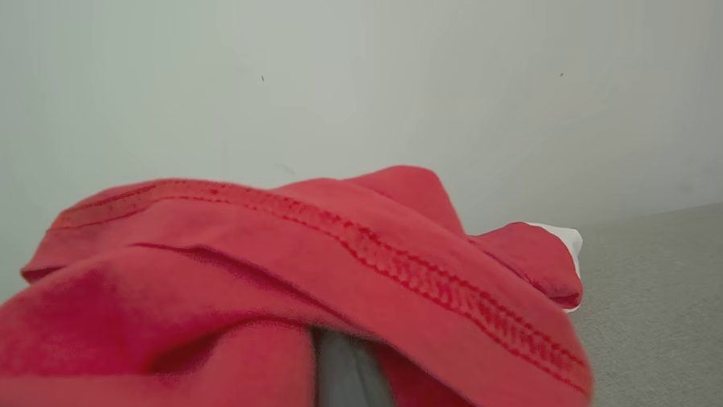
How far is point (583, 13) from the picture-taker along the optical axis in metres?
0.730

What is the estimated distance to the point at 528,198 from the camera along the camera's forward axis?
826 mm

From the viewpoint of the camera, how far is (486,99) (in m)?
0.740

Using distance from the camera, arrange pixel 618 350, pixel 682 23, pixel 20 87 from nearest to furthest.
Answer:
pixel 618 350
pixel 20 87
pixel 682 23

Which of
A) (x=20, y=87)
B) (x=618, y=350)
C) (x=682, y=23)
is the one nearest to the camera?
(x=618, y=350)

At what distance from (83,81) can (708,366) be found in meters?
0.807

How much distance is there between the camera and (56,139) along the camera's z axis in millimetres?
585

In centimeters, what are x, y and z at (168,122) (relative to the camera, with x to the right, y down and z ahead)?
(-32.1, -13.6, 62.3)

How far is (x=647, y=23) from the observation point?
2.508 feet

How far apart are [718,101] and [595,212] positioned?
32.4 cm

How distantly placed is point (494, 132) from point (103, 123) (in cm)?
68.3

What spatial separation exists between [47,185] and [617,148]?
106.1cm

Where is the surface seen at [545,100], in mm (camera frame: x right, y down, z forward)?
(333, -187, 767)

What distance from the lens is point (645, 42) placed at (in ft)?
2.545

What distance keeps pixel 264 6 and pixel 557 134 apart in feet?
1.901

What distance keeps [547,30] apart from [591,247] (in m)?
0.432

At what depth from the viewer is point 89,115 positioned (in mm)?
588

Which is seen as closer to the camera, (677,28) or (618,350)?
(618,350)

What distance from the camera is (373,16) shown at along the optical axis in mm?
652

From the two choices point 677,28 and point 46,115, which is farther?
point 677,28

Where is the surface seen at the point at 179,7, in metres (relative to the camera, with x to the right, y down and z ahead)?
(-0.279, -0.303, 0.578)

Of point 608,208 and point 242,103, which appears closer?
point 242,103

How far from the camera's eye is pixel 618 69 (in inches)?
30.69
